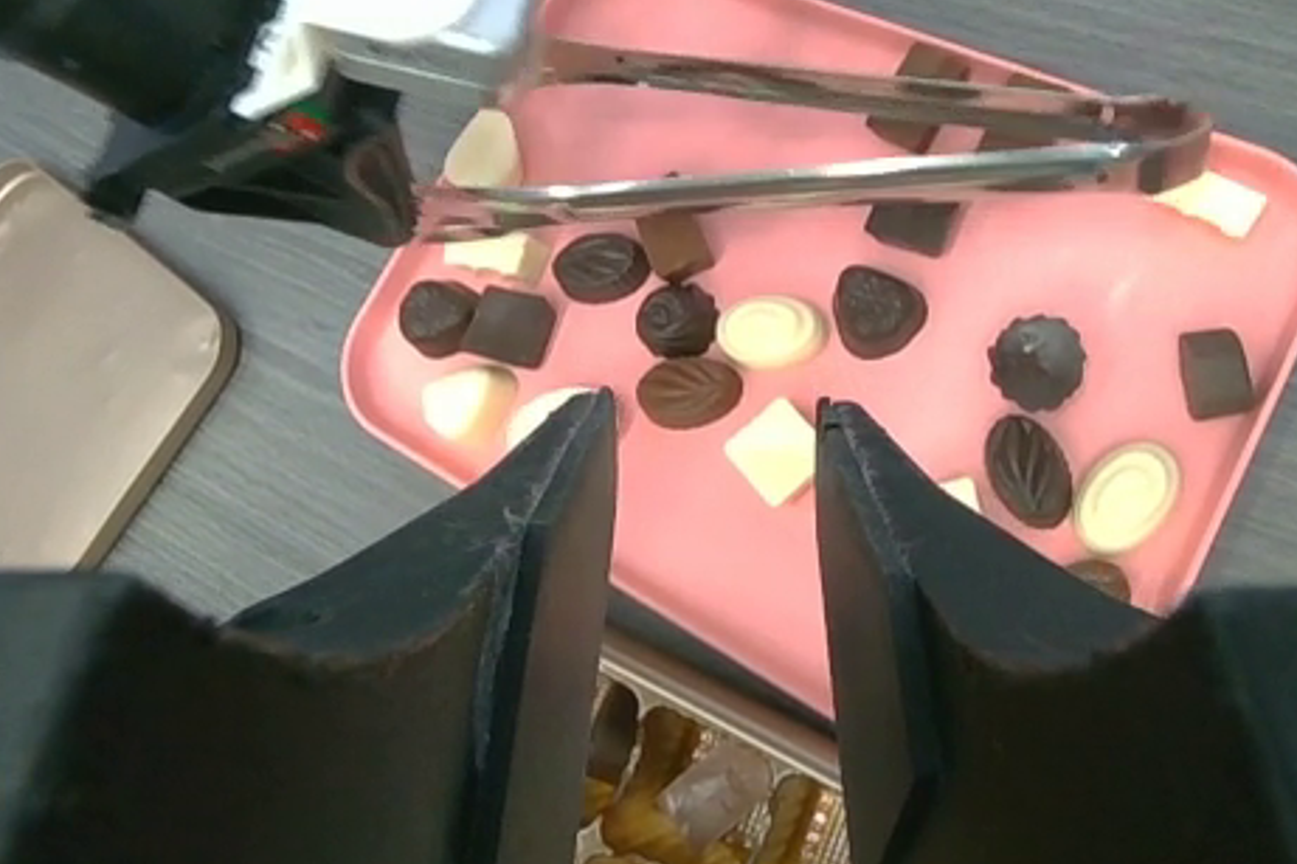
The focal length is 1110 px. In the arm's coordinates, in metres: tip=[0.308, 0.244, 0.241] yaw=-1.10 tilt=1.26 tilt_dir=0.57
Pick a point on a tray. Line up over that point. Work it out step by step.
Tray: at (716, 561)
Going straight down, the gripper lands at: (935, 593)
Gap right in the image: about -0.071 m
Gap up in the image: about 0.013 m
Image right, in the arm's axes = (cos(yaw), sin(yaw)) = (cos(-1.10), sin(-1.10)) = (0.454, -0.891)
Image up, in the arm's axes = (-sin(yaw), cos(yaw)) = (0.891, 0.454)
Move = gap right * image right + gap up * image up = -0.071 * (0.454, -0.891) + 0.013 * (0.891, 0.454) = (-0.021, 0.069) m
New position = tip + move = (0.308, 0.244) + (-0.021, 0.069) = (0.287, 0.313) m
Distance to move = sqrt((-0.021)^2 + 0.069^2) = 0.072 m
Already lined up (within 0.02 m)? 0.072 >= 0.02, so no
